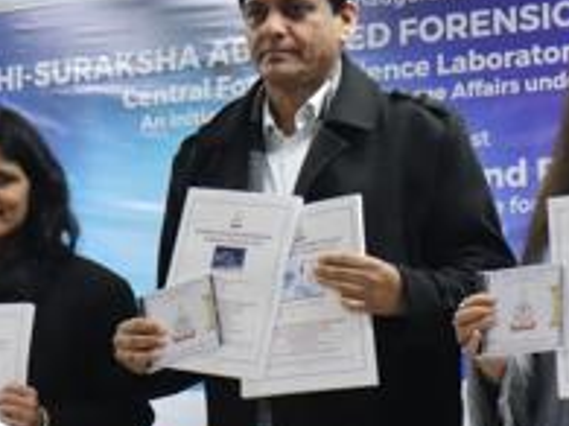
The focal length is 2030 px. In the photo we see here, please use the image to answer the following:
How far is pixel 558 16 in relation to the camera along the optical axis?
19.3 feet

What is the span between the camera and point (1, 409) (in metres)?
3.51

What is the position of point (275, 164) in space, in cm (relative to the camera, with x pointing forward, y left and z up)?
(366, 2, 9)

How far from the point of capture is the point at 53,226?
153 inches

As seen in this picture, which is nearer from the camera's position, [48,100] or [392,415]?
[392,415]

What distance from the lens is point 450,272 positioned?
3.45m

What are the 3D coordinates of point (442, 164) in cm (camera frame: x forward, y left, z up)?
(360, -28, 9)

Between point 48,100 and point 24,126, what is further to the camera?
point 48,100

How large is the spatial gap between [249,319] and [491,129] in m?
2.74

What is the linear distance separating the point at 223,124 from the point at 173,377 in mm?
483

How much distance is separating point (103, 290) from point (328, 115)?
1.88 feet

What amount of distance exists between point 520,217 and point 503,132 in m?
0.26

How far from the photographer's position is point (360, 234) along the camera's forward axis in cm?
327

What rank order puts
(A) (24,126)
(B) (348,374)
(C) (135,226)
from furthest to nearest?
1. (C) (135,226)
2. (A) (24,126)
3. (B) (348,374)

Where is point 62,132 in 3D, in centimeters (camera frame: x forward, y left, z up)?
(666, 72, 26)

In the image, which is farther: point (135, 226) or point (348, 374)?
point (135, 226)

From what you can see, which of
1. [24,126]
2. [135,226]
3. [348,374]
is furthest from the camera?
[135,226]

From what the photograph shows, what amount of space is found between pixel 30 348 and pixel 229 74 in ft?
9.05

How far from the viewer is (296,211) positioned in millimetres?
3313

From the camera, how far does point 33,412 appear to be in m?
3.50

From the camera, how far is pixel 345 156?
11.7 ft

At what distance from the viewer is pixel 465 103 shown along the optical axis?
601cm

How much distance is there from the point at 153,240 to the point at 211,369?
10.3 ft
